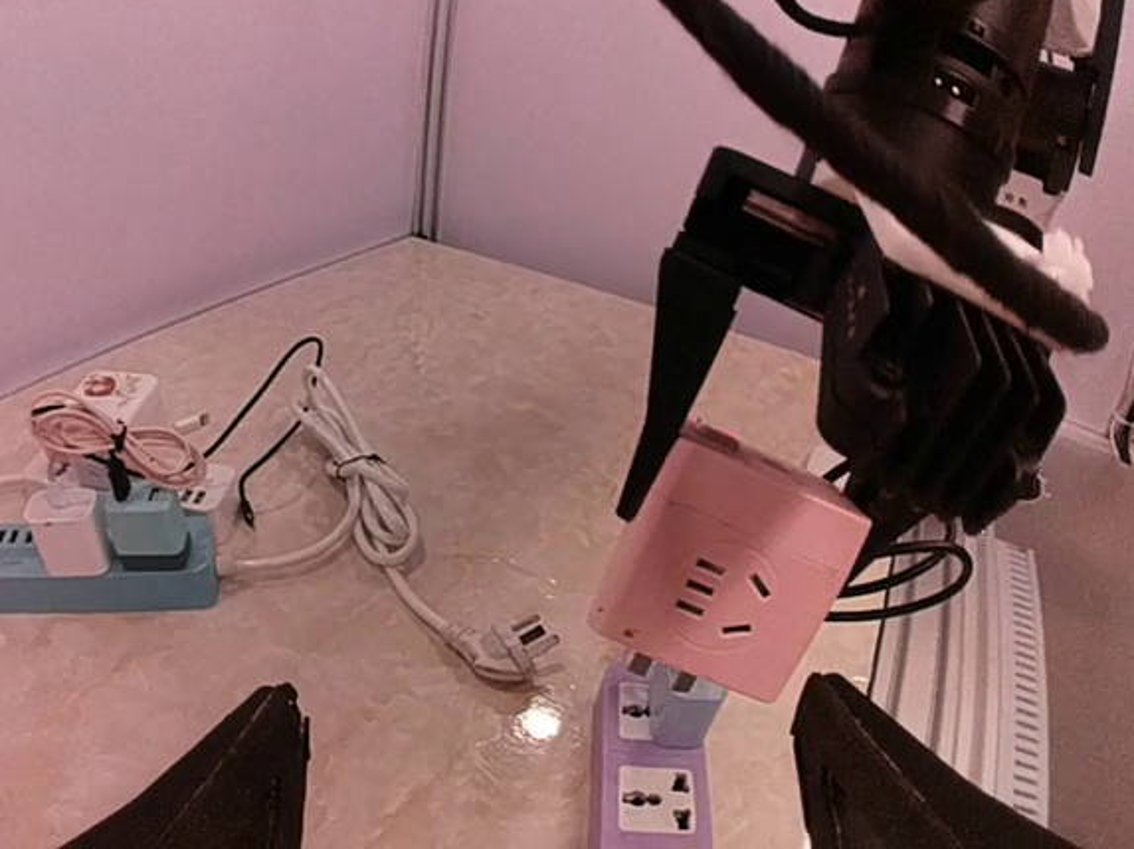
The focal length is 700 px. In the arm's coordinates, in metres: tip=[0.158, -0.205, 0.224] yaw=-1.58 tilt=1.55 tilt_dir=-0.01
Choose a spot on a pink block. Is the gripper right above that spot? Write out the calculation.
Pink block: pixel (733, 561)
Going straight down, the gripper lands: below the image
Error right in the image ≈ 0.052 m
Error up in the image ≈ 0.070 m
Image right, in the arm's axes = (cos(yaw), sin(yaw)) = (cos(-1.58), sin(-1.58)) = (-0.009, -1.000)
Image up, in the arm's axes = (-sin(yaw), cos(yaw)) = (1.000, -0.009)
Move = error right × image right + error up × image up = 0.052 × (-0.009, -1.000) + 0.070 × (1.000, -0.009) = (0.070, -0.053) m
Goal = tip + move = (0.158, -0.205) + (0.070, -0.053) = (0.228, -0.258) m
Distance to move = √(0.070² + (-0.053)²) = 0.088 m
Lined up (within 0.02 m)? 0.088 ≥ 0.02, so no
